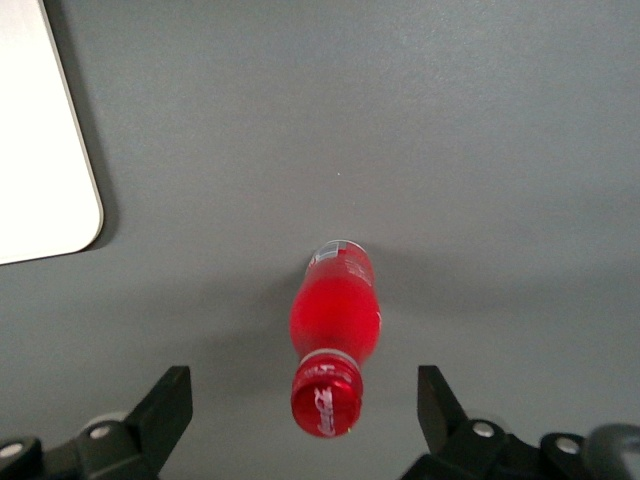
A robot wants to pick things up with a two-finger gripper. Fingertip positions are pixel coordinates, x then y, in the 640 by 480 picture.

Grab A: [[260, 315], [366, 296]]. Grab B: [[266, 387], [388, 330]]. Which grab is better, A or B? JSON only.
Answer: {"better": "B", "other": "slips"}

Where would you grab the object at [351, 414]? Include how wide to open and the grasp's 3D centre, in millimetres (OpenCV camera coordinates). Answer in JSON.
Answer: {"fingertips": [[292, 296], [378, 416]], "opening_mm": 68, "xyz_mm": [5, 52, 168]}

